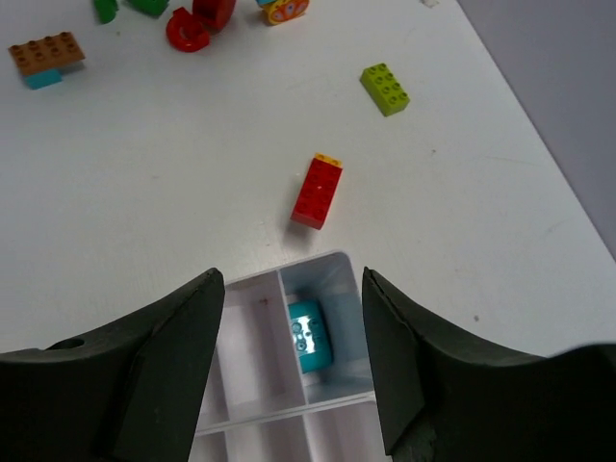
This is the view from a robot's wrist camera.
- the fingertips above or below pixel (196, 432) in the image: Above.
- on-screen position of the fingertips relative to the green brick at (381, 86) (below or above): Below.
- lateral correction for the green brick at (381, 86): Right.
